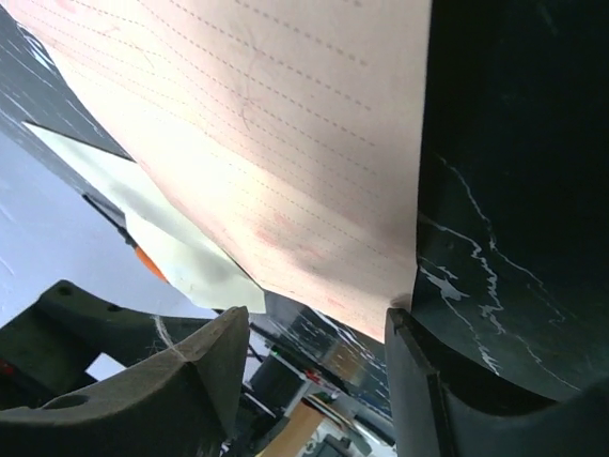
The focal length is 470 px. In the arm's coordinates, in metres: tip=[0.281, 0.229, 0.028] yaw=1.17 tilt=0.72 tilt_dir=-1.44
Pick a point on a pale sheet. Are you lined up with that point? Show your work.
Pale sheet: pixel (253, 95)
Where the gripper would land if lowered straight down: (344, 276)
Error right in the picture ≈ -0.023 m
Error up in the picture ≈ 0.073 m
Picture right, in the arm's axes = (cos(yaw), sin(yaw)) = (cos(1.17), sin(1.17)) = (0.390, 0.921)
Picture up, in the arm's axes = (-sin(yaw), cos(yaw)) = (-0.921, 0.390)
Move = error right × picture right + error up × picture up = -0.023 × (0.390, 0.921) + 0.073 × (-0.921, 0.390) = (-0.076, 0.007) m
Goal = tip + move = (0.281, 0.229) + (-0.076, 0.007) = (0.205, 0.236) m
Length of the move = √((-0.076)² + 0.007²) = 0.076 m
Lined up (within 0.02 m)? 0.076 ≥ 0.02, so no
